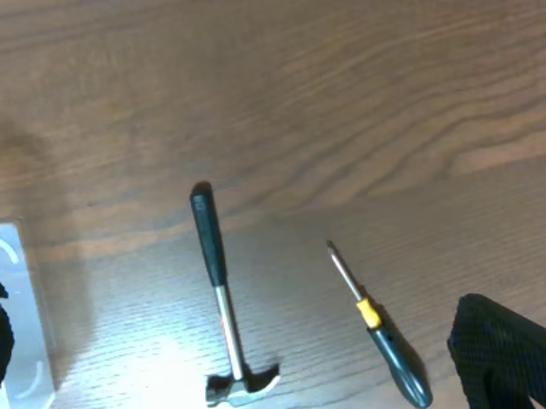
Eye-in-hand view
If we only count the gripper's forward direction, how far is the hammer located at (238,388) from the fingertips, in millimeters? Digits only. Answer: 205
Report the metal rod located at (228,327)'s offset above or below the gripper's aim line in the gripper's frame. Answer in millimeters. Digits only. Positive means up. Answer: -221
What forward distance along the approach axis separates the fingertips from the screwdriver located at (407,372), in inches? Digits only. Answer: 7.8
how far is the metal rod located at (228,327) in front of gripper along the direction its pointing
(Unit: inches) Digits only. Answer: 9.1
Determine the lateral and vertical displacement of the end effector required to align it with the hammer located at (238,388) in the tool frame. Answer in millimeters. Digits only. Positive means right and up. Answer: (9, -265)
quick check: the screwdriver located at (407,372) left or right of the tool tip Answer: right
